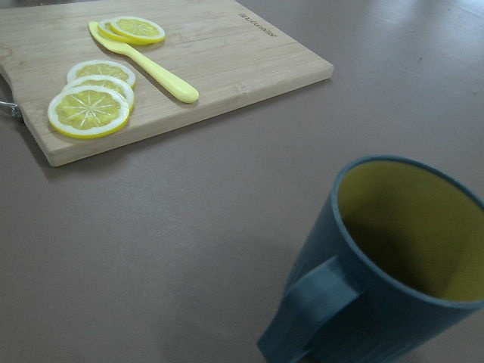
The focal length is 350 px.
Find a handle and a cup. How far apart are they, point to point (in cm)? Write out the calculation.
Handle: at (323, 291), depth ≈ 13.5 cm
Cup: at (394, 227), depth ≈ 21.3 cm
Gap across the image ≈ 6.3 cm
Depth gap = 21.3 - 13.5 = 7.8 cm
Straight-line distance = √(gap across the image² + depth gap²) = √(6.3² + 7.8²) = 10.0 cm
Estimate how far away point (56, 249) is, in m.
0.216
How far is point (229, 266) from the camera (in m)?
0.230
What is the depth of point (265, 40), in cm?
43.7
